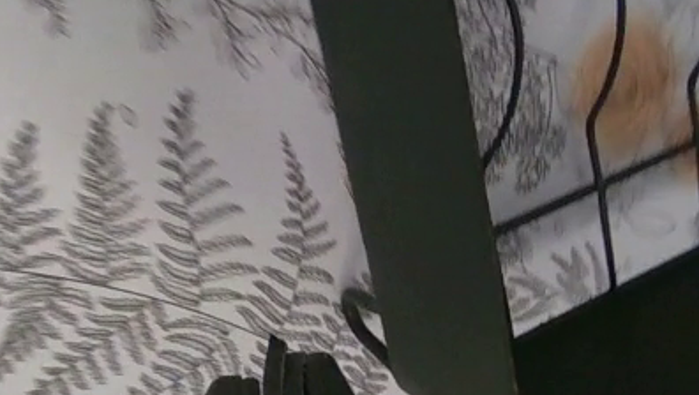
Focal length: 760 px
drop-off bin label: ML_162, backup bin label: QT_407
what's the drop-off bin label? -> The drop-off bin label is ML_162.
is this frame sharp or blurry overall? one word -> Blurry
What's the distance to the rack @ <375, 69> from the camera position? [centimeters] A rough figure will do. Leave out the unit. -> 17
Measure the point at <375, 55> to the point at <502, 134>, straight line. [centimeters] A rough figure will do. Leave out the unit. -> 7
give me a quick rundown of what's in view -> A pale surface printed with grey fern leaves fills most of the background. A wide dark bar runs down across it, with dark bent wires and a blurry orange patch off to the right. Black gripper tips poke in at the bottom edge.
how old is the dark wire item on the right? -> Can't tell its age from a photo.
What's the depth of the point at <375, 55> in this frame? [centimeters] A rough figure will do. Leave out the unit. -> 17
